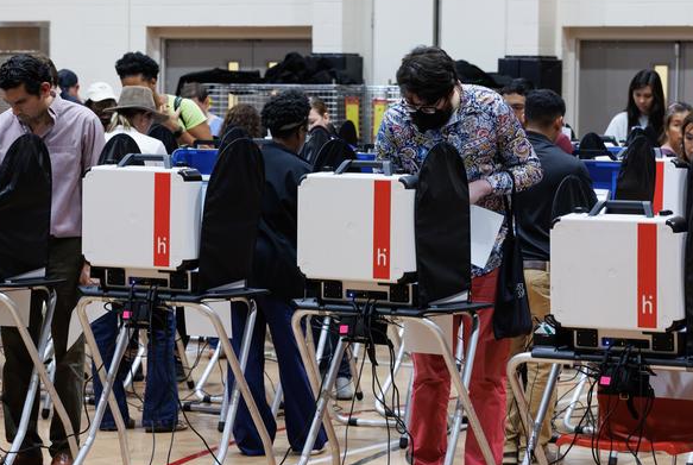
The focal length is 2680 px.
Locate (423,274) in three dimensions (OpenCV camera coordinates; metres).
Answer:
(0.24, 0.13, 8.22)

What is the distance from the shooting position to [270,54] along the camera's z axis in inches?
1033

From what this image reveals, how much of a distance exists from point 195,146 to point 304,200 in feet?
23.2

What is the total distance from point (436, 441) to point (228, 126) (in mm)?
4330

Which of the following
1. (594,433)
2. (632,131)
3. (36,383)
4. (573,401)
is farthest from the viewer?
(632,131)

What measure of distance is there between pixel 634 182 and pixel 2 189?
3.16 m

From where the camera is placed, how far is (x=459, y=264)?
8393 mm

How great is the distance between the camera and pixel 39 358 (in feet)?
31.4

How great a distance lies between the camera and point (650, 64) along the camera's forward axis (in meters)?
24.1

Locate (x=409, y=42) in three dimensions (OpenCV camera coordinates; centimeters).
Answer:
(57, -173, 2436)

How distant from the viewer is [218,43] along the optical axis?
2668 centimetres

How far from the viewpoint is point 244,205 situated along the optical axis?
30.2 feet

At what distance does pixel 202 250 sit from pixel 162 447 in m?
2.58

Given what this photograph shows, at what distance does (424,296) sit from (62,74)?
9.97m

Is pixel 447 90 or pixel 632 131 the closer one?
pixel 447 90

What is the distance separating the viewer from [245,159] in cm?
917

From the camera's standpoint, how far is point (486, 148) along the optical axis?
8788mm

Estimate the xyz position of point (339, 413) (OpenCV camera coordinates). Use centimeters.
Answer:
(-3, 86, 1273)

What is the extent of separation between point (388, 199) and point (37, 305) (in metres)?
2.46

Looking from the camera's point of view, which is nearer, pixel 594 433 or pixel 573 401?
pixel 594 433

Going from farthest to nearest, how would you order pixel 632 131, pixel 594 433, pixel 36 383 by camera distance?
pixel 632 131 > pixel 36 383 > pixel 594 433

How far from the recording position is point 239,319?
35.7ft

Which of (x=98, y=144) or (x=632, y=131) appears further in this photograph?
(x=632, y=131)
